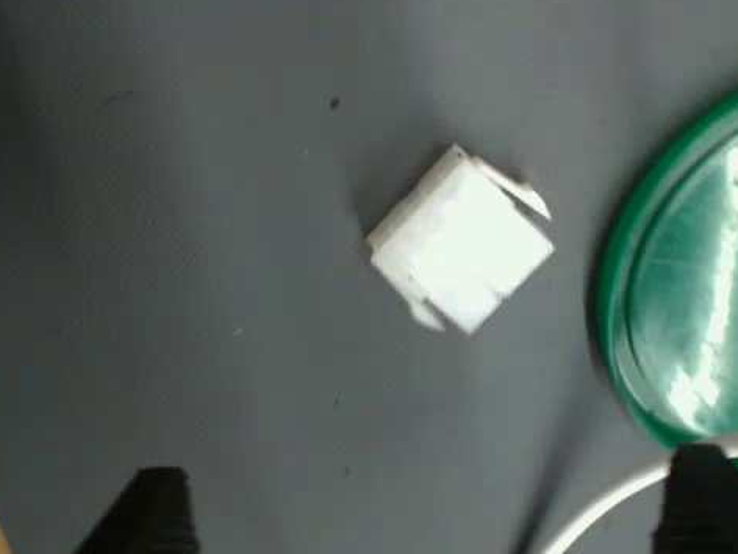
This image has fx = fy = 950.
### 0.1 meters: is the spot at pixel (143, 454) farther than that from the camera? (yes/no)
Yes.

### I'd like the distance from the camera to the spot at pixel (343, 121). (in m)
0.165 meters.

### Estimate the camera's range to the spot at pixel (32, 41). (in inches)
6.1 inches.

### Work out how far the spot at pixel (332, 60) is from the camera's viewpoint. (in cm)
16.1 centimeters.

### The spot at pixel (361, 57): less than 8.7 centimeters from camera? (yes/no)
No.

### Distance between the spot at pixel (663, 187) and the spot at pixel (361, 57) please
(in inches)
2.3 inches.

